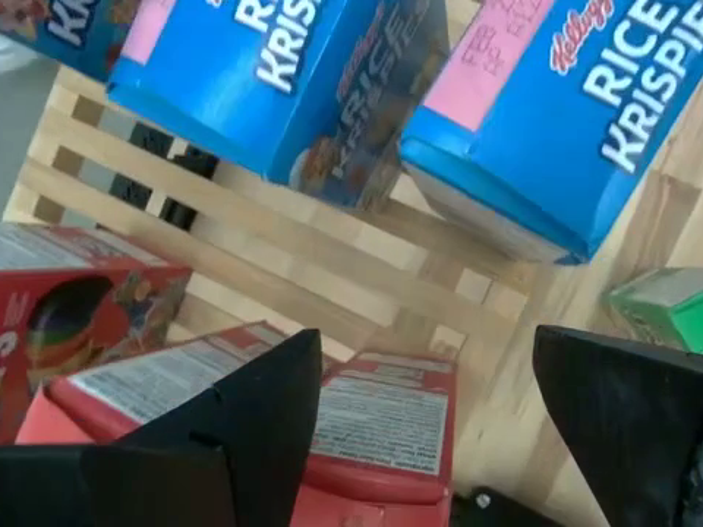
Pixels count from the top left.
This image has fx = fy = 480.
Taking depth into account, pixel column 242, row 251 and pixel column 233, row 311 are 1.1 in apart.
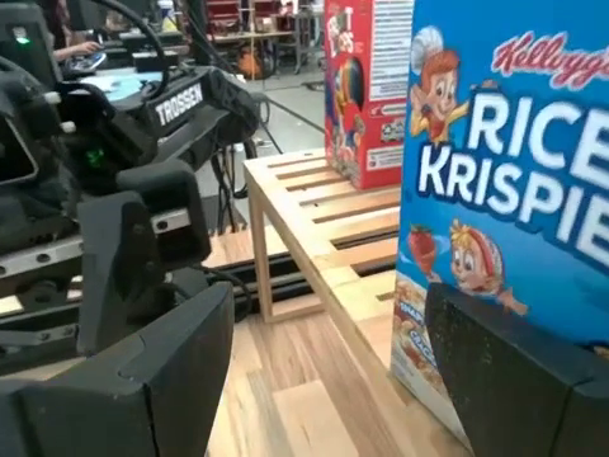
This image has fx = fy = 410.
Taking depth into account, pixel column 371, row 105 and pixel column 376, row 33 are 1.6 in apart.
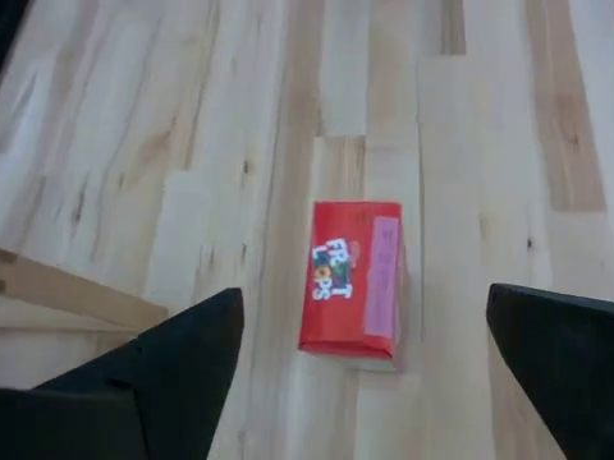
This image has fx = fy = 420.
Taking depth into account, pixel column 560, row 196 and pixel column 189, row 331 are 12.4 in apart.
